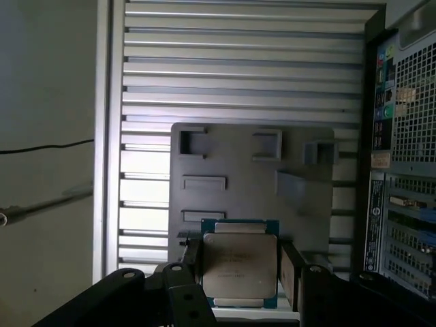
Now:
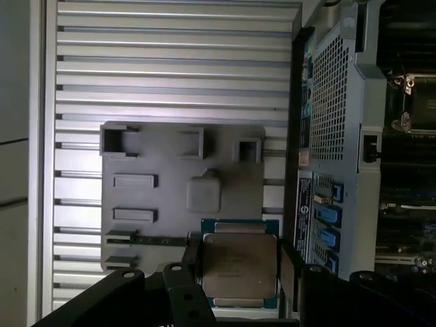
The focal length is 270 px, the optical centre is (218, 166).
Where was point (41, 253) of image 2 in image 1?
[105, 255]
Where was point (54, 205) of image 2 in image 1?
[120, 207]
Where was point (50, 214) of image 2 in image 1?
[115, 217]
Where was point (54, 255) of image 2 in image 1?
[119, 258]
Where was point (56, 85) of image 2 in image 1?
[123, 86]
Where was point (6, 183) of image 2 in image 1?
[26, 184]
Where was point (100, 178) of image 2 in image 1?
[167, 180]
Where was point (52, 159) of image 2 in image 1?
[118, 160]
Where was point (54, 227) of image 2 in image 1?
[119, 230]
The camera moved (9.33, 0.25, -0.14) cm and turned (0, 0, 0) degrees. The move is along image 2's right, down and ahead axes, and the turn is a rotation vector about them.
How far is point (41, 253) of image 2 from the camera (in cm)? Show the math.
In image 1: (105, 255)
Lens distortion: small
Without the rotation = (105, 255) rotated by (0, 0, 0) degrees = (105, 255)
Shift in x = 105 - 41 = 64 px
Pixels from centre = 105 - 218 = -113 px
Depth = (focal length * move right - pixels from centre * move ahead) / shift = (270 * 9.33 - (-113) * (-0.14)) / 64 = (2519.1 - 15.82) / 64 = 2503.28 / 64 = 39.1 cm
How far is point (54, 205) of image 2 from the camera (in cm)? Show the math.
In image 1: (120, 207)
Lens distortion: small
Without the rotation = (120, 207) rotated by (0, 0, 0) degrees = (120, 207)
Shift in x = 120 - 54 = 66 px
Pixels from centre = 120 - 218 = -98 px
Depth = (focal length * move right - pixels from centre * move ahead) / shift = (270 * 9.33 - (-98) * (-0.14)) / 66 = (2519.1 - 13.72) / 66 = 2505.38 / 66 = 38.0 cm
